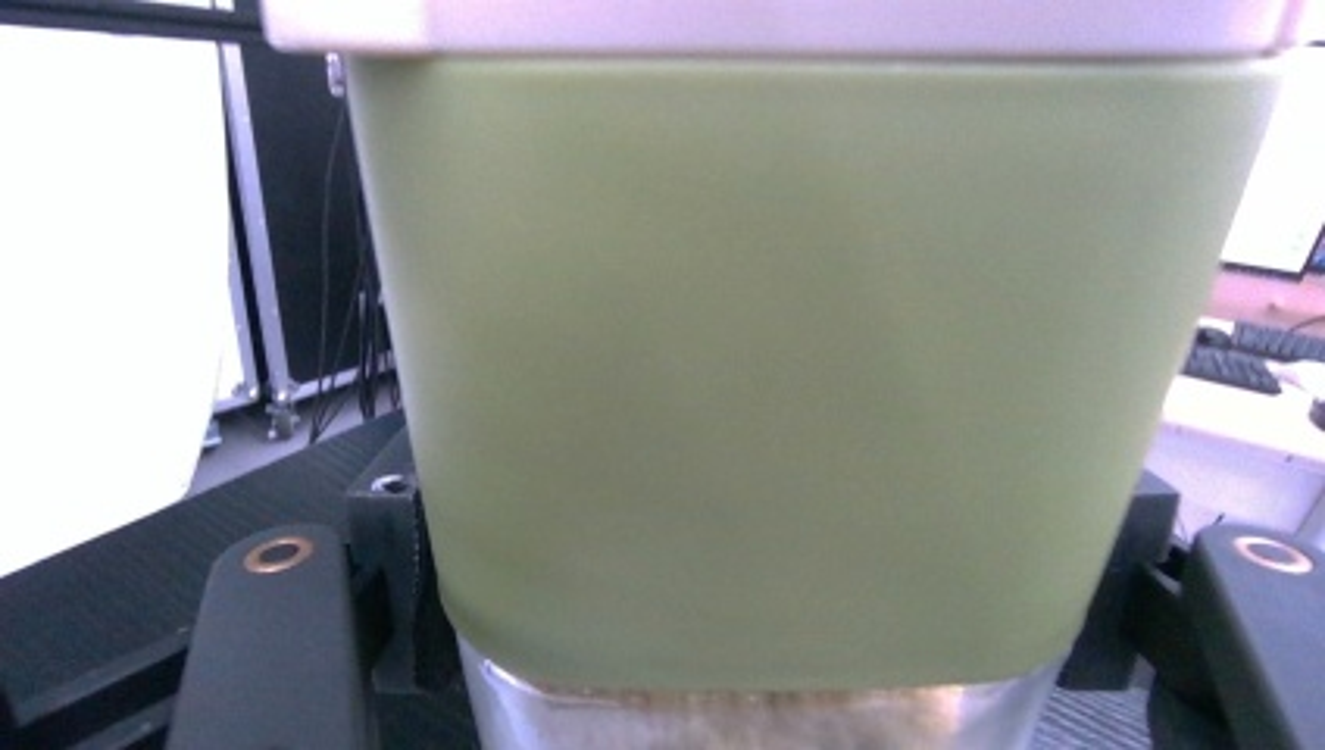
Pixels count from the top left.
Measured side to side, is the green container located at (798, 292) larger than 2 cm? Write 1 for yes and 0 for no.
1
